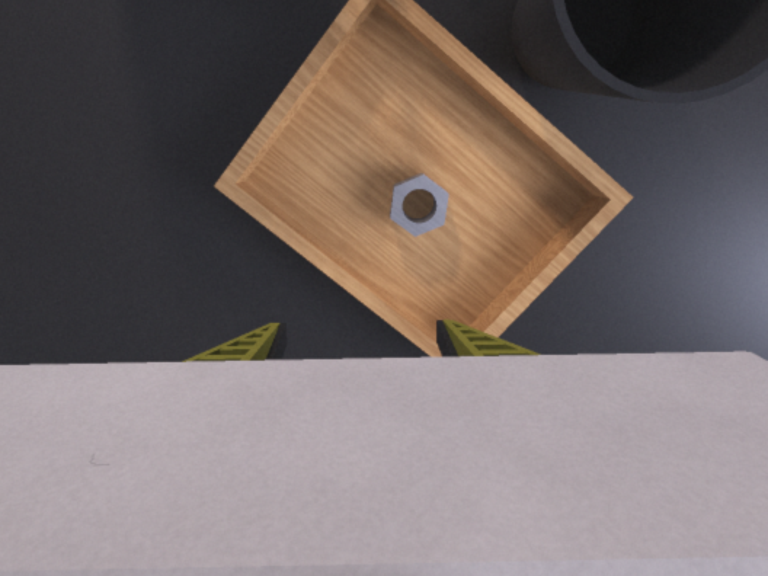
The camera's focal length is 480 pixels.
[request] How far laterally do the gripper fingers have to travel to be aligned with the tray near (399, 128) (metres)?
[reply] right: 0.019
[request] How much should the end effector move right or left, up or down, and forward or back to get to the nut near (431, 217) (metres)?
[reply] right: 0.034; up: 0.021; forward: 0.087
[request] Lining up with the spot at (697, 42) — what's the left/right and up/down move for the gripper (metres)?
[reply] right: 0.121; up: 0.091
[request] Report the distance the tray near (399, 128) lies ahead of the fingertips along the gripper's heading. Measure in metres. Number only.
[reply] 0.100
